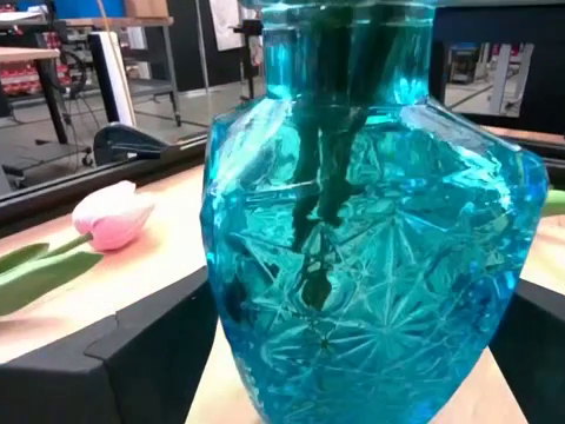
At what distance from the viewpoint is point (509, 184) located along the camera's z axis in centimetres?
6.9

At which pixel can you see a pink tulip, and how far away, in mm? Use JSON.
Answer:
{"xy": [111, 218], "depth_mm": 219}

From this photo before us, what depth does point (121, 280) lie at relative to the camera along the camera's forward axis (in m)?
0.200

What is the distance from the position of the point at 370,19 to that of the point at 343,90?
0.013m

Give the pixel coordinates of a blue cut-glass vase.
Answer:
(370,259)

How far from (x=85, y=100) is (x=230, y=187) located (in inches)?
153.04

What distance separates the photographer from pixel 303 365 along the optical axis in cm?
8.8

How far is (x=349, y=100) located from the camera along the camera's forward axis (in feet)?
0.247

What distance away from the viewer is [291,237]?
74 millimetres

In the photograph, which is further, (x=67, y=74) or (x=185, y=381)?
(x=67, y=74)

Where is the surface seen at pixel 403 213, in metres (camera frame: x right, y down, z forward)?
(0.023, 0.000, 0.070)

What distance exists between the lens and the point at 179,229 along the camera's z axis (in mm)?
248

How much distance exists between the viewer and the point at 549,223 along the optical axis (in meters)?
0.226

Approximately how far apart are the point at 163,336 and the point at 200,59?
15.425ft

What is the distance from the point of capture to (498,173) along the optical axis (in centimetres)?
6.9

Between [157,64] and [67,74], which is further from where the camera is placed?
[157,64]

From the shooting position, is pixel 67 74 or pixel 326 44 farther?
pixel 67 74

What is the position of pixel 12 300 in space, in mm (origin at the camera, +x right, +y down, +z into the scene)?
(-119, 39, 178)

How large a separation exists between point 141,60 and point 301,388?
4.353m
